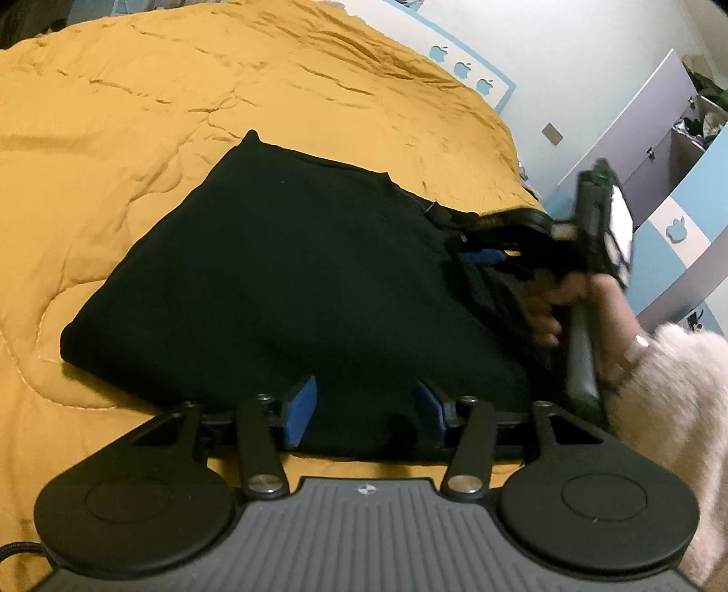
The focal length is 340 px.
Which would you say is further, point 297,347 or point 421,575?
point 297,347

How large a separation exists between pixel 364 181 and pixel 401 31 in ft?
5.830

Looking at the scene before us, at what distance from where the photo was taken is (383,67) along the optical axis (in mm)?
1298

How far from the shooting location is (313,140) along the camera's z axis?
0.463 meters

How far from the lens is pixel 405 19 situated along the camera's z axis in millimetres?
1406

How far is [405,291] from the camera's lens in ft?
0.939

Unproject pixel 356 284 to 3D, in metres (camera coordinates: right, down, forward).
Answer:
(-0.009, -0.016, 0.257)

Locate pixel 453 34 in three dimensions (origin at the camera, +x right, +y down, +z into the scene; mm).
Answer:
(500, -1579, 1471)

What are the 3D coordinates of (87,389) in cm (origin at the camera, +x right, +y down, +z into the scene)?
(-13.0, 3.9, 11.4)

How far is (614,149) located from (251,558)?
92.61 inches

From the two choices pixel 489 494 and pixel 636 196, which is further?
pixel 636 196

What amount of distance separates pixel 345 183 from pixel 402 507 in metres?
0.352

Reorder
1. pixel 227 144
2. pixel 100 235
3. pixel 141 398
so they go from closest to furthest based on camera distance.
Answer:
pixel 141 398, pixel 100 235, pixel 227 144

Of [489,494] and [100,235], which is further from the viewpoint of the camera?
[100,235]

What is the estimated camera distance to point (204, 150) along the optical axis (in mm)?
299

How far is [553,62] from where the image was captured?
151.8 centimetres

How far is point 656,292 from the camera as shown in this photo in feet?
4.401

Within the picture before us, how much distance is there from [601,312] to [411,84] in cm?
156.6

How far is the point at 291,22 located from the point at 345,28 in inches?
10.96

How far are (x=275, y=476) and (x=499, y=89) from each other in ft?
7.524

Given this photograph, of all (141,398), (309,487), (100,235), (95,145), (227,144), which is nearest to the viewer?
(309,487)

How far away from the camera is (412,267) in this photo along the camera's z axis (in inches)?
12.55

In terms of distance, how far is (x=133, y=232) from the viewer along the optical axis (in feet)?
0.610
